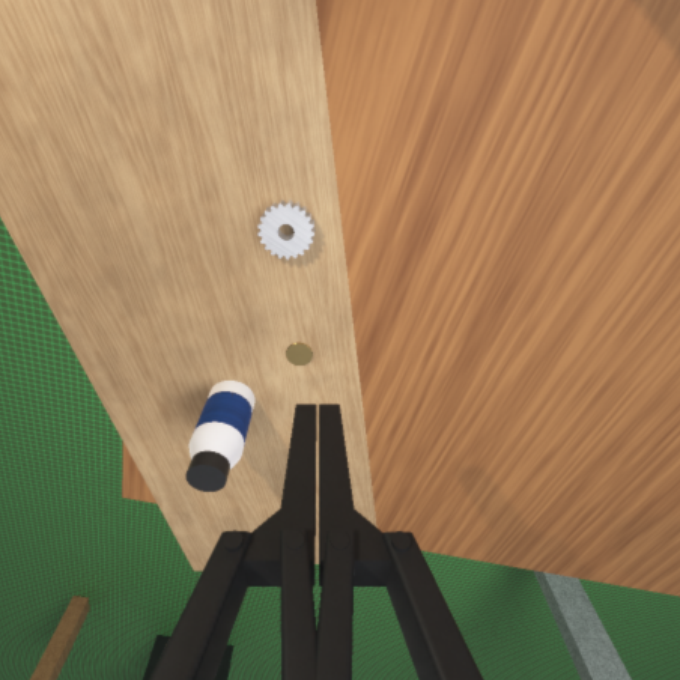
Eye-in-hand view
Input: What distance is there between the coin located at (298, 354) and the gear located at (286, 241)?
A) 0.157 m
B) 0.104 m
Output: B
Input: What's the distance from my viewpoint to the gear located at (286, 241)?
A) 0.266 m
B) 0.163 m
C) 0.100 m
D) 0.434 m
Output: A
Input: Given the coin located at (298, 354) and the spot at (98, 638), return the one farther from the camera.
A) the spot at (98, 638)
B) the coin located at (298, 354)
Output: A
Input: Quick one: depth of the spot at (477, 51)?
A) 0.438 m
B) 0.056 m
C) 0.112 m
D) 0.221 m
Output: D
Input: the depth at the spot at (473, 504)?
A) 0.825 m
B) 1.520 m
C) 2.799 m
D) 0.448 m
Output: D
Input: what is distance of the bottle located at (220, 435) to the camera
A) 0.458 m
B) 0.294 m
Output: B
